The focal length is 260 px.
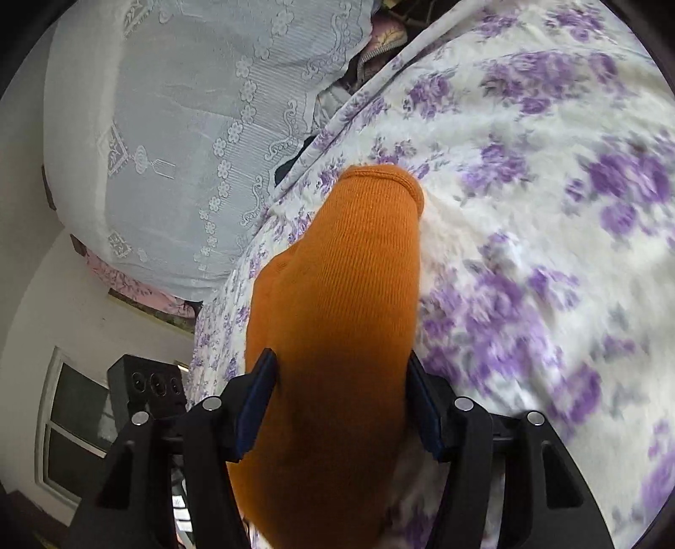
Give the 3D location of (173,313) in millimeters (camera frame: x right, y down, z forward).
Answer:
(-1104, 174, 1464)

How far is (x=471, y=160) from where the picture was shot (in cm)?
13.2

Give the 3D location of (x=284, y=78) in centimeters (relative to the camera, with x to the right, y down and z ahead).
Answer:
(-10.1, -38.1, 35.3)

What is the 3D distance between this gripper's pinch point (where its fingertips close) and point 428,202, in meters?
0.105

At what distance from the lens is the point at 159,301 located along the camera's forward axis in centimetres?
140.1

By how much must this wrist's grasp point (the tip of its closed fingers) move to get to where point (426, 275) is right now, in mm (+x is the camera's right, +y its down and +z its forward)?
(44, -43, 1)

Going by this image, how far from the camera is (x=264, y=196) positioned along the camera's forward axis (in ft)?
2.021

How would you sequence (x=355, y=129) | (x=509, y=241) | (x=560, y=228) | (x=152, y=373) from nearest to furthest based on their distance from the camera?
1. (x=560, y=228)
2. (x=509, y=241)
3. (x=152, y=373)
4. (x=355, y=129)

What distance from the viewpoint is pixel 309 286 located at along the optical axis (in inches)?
4.48

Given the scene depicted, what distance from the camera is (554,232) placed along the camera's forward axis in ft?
0.248

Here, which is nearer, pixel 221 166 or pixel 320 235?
pixel 320 235

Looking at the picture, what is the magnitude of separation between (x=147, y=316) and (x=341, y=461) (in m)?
1.972

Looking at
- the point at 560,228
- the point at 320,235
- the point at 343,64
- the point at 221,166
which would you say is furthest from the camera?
the point at 221,166

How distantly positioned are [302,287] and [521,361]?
0.313ft

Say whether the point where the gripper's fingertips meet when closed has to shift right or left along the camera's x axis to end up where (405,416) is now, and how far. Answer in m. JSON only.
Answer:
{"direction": "right", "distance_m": 0.027}

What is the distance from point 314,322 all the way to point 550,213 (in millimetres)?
112

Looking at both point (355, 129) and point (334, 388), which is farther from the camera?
point (355, 129)

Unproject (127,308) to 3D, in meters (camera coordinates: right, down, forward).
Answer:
(-1.516, 0.154, 1.397)

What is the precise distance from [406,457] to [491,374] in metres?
0.053

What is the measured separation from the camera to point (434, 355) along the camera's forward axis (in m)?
0.107

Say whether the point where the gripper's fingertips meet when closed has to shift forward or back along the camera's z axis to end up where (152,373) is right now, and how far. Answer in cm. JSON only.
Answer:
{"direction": "forward", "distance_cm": 5.5}

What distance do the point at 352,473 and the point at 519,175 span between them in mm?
156

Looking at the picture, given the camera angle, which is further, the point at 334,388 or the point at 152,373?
the point at 152,373

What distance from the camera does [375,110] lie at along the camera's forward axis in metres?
0.217

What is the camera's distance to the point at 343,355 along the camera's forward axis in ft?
0.328

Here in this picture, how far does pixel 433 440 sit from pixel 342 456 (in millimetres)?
39

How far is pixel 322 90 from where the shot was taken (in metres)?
0.373
